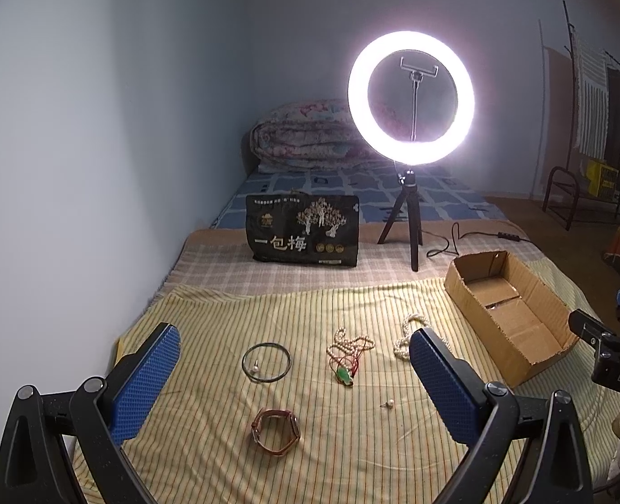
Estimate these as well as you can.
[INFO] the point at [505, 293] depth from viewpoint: 453 mm
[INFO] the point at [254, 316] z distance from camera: 463 mm
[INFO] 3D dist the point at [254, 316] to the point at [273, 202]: 238 mm
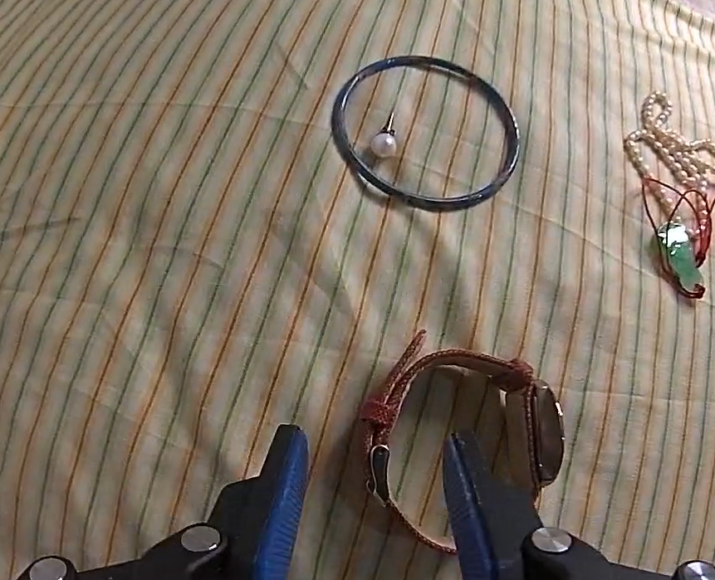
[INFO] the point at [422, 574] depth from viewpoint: 139 mm
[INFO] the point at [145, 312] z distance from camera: 157 mm
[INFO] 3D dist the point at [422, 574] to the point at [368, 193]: 127 mm
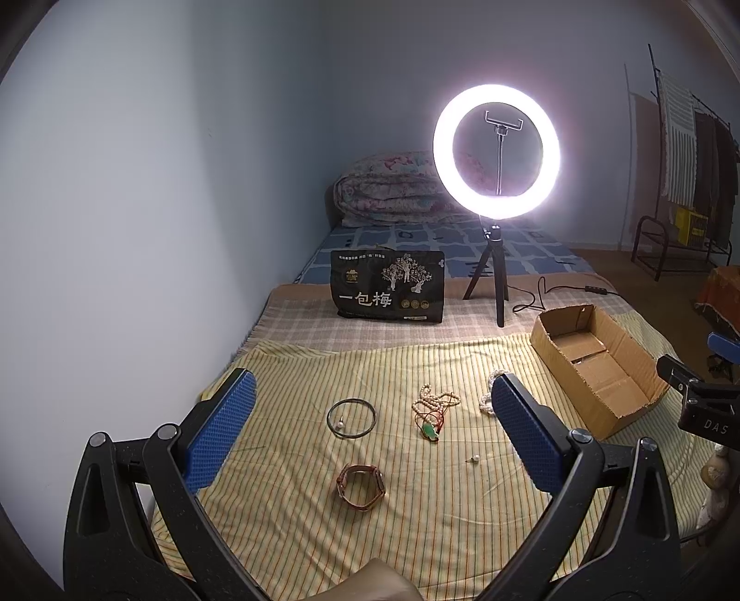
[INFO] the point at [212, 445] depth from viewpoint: 69 mm
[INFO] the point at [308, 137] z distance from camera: 998 mm
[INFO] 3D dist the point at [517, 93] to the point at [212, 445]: 590 mm
